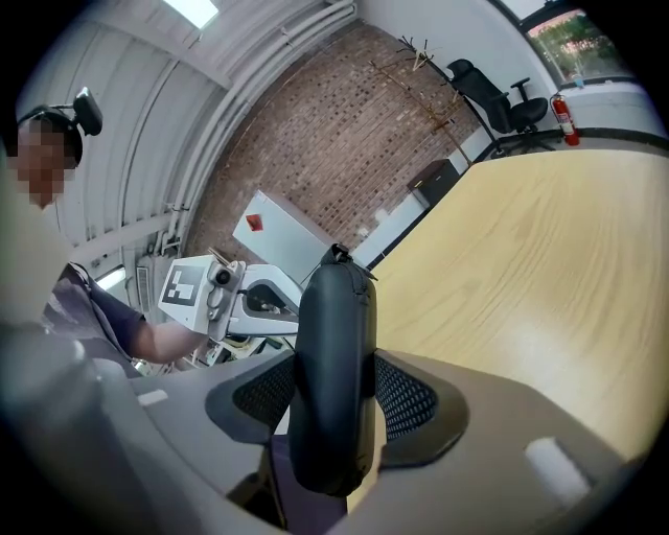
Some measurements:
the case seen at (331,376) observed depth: 3.0 in
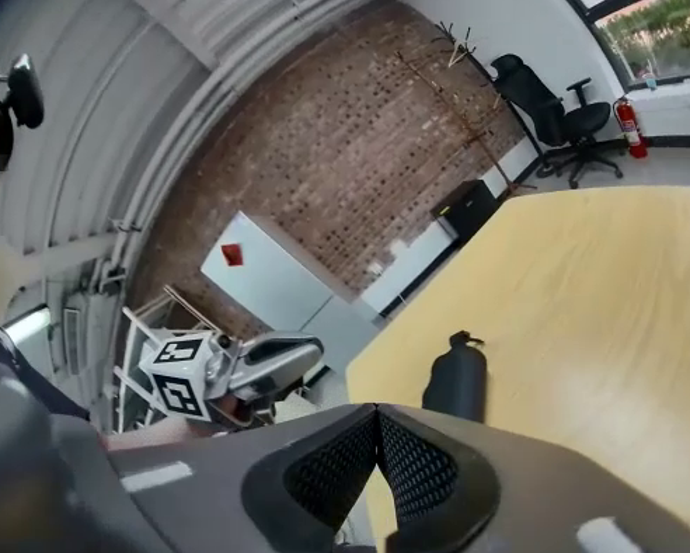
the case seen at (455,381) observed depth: 6.8 in
